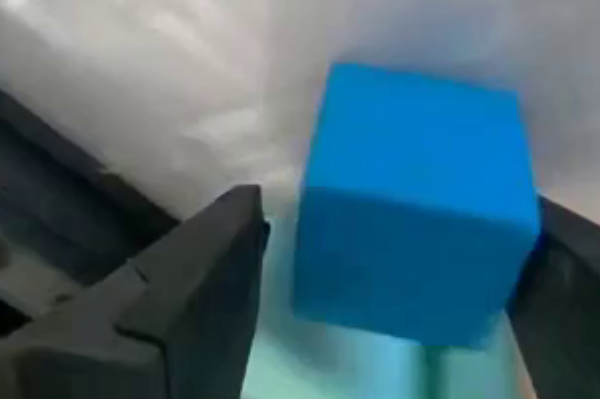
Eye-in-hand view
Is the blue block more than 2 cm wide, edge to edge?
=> yes
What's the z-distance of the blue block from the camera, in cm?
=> It's 8.3 cm away.
